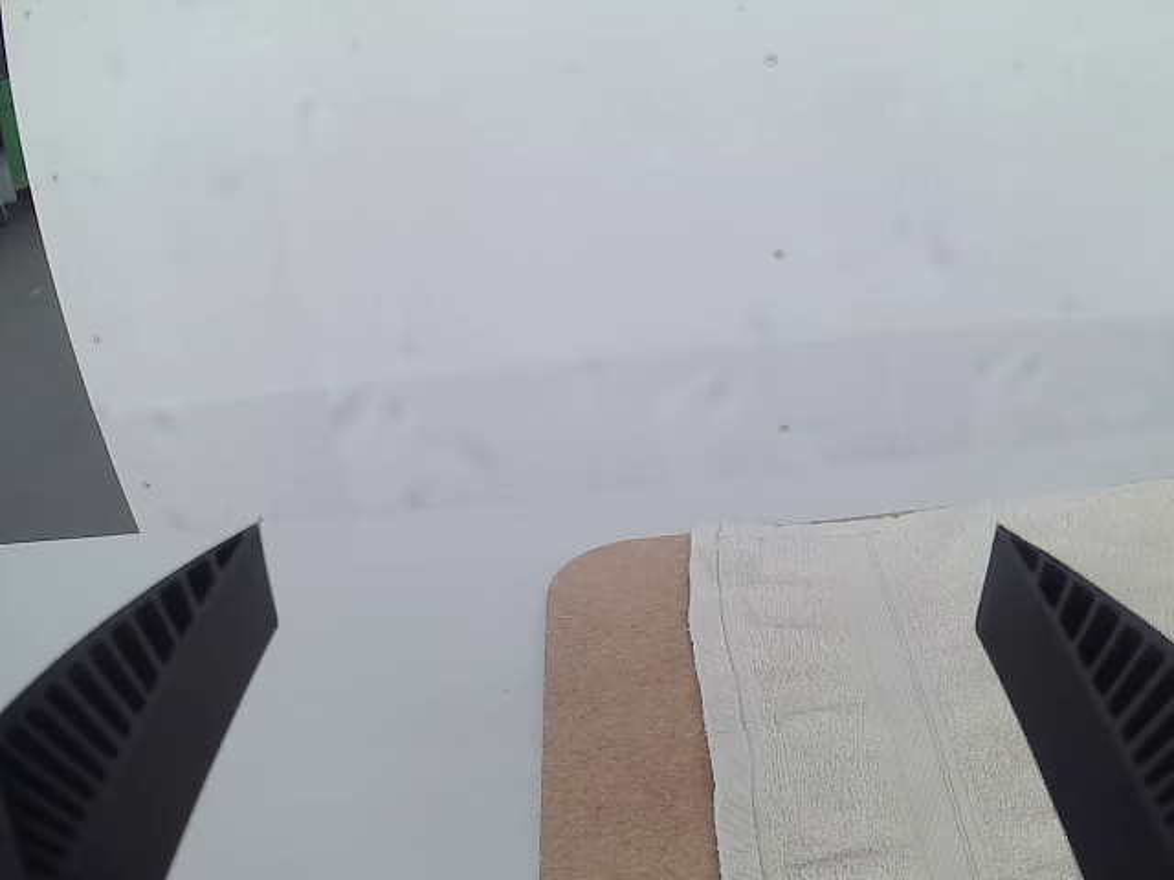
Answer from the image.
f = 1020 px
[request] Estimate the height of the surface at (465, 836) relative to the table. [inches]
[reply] 0.0 inches.
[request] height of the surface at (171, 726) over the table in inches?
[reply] 8.5 inches.
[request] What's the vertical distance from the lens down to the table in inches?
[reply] 11.3 inches.
